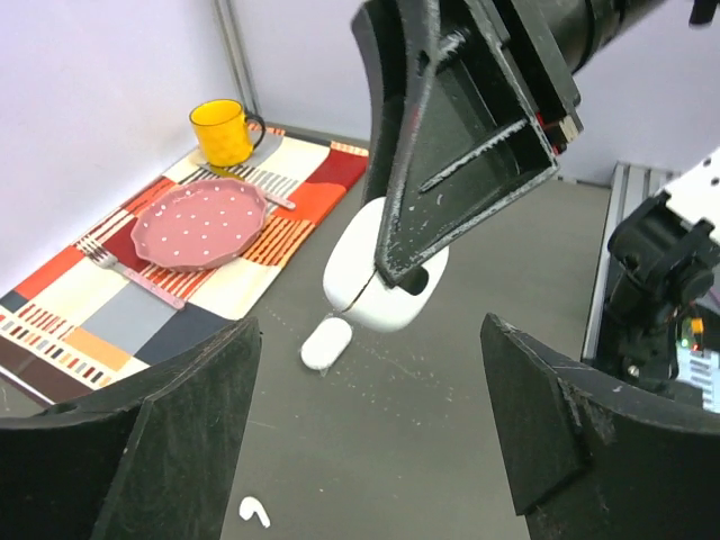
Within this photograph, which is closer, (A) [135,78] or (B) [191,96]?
(A) [135,78]

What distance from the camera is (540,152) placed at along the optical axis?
0.553 feet

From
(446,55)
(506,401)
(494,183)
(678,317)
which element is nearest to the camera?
(506,401)

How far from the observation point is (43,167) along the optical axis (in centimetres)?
61.9

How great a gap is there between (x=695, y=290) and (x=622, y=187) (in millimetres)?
322

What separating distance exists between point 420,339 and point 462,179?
0.35m

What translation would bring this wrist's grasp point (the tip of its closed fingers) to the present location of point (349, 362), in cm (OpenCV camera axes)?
(-1.9, 8.4, 34.2)

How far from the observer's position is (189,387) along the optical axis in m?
0.09

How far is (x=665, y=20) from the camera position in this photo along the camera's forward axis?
0.55m

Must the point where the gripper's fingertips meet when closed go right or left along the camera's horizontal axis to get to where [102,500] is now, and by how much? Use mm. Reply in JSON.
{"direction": "left", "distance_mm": 40}

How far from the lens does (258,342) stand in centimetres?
15.0

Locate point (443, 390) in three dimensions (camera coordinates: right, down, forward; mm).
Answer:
(82, 126, 461)

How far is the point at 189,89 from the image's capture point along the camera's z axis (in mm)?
812

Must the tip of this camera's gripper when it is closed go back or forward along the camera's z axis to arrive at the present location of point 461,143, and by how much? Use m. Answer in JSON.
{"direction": "forward", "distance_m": 0.024}

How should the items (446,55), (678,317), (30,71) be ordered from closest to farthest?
(446,55)
(678,317)
(30,71)

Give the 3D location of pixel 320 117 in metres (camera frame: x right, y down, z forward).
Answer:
(-0.094, -0.315, 0.901)

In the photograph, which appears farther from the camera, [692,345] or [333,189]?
[333,189]

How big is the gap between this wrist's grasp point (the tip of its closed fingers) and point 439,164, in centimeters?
7.0

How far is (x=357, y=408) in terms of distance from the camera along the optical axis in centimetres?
45.4

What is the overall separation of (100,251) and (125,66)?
300 millimetres

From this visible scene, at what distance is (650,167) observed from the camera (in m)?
0.69

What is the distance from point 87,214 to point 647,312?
2.578ft

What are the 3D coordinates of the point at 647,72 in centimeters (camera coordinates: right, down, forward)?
(38.9, -27.4, 60.0)

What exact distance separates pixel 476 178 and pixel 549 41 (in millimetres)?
56

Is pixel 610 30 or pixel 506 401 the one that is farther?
pixel 610 30

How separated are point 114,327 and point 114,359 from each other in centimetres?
4.9

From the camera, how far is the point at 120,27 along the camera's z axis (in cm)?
66.6
